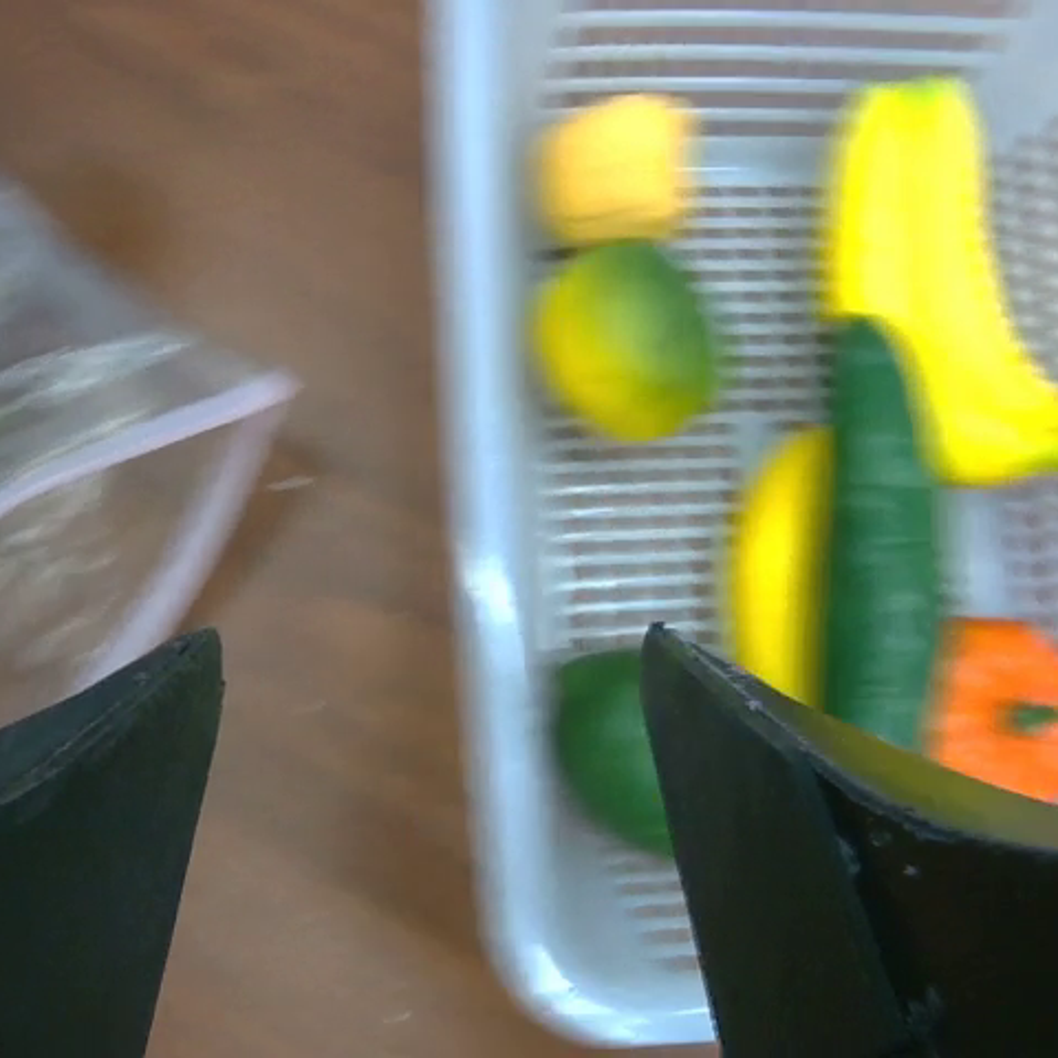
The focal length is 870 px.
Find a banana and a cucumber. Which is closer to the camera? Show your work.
Banana: at (926, 265), depth ≈ 32.5 cm
Cucumber: at (882, 530), depth ≈ 29.4 cm
Compare the depths: 29.4 < 32.5
Closer to the camera: cucumber
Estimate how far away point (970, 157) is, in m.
0.332
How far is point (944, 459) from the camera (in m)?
0.315
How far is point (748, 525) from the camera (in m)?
0.333
